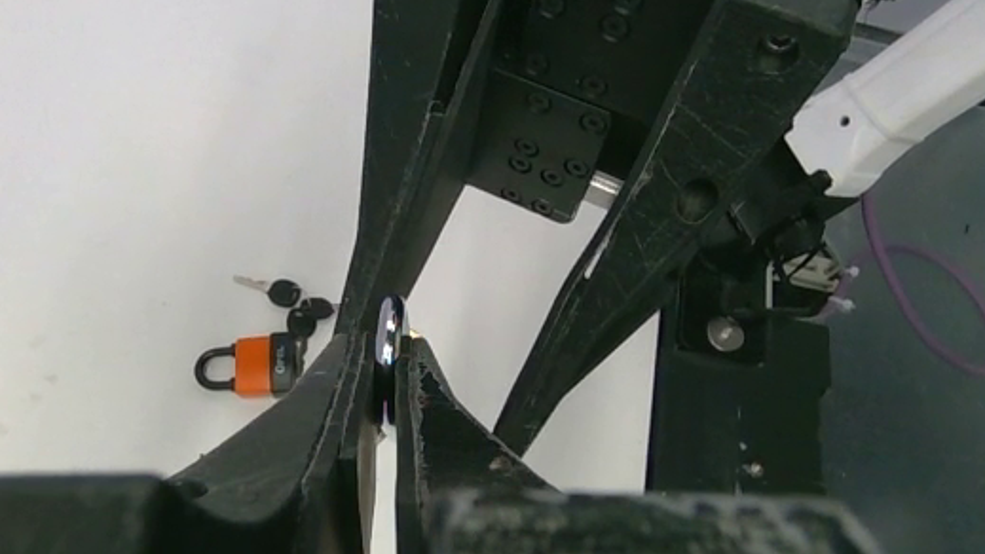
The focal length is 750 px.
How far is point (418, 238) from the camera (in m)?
0.182
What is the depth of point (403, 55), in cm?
16.3
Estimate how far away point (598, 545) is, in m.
0.032
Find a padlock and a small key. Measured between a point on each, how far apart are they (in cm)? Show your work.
Padlock: at (270, 363), depth ≈ 53.2 cm
Small key: at (281, 291), depth ≈ 57.5 cm
Offset in the image plane ≈ 5.0 cm
Depth offset = 57.5 − 53.2 = 4.3 cm
Straight-line distance = √(offset in the image plane² + depth offset²) = √(5.0² + 4.3²) = 6.6 cm
